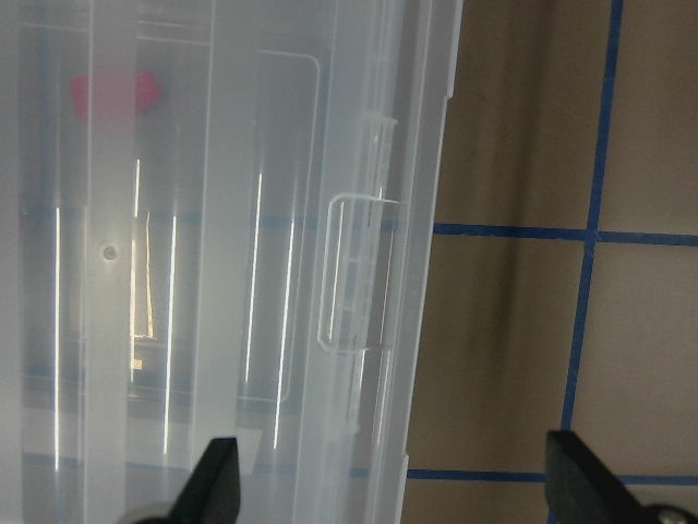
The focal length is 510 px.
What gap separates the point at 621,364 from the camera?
0.477 m

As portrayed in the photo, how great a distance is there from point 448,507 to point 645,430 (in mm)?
204

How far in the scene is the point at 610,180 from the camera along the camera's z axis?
1.471 feet

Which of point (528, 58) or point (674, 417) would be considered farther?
point (674, 417)

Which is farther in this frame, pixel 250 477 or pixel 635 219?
pixel 635 219

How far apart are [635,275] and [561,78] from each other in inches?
7.48

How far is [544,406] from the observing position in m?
0.482

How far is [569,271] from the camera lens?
0.461m

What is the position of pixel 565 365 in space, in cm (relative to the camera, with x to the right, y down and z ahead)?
(20.1, 9.7, 47.5)

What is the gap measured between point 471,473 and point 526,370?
115 mm

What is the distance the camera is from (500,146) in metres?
0.442

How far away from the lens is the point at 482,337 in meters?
0.469

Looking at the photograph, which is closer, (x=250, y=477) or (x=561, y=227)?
(x=250, y=477)

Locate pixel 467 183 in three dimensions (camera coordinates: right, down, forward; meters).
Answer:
(0.102, -0.069, 0.446)

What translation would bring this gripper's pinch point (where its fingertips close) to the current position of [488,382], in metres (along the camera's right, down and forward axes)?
(0.117, 0.056, 0.316)

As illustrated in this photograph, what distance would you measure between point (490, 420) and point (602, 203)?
22.5 centimetres

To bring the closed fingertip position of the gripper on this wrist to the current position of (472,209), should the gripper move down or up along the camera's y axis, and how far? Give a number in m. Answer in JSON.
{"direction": "up", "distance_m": 0.105}

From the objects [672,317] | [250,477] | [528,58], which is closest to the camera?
[250,477]

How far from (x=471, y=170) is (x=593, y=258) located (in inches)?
5.44

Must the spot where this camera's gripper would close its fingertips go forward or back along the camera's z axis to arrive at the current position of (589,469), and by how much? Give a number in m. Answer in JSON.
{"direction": "back", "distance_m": 0.039}

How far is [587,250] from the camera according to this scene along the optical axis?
0.458m

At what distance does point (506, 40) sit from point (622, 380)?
1.076ft

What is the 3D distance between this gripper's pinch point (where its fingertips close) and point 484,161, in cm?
33.5

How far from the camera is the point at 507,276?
46.1 centimetres

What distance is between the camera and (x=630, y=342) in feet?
1.553

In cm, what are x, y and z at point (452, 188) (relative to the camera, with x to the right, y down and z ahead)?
(8.9, -6.5, 44.7)

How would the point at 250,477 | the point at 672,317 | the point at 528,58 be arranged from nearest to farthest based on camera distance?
the point at 250,477 → the point at 528,58 → the point at 672,317
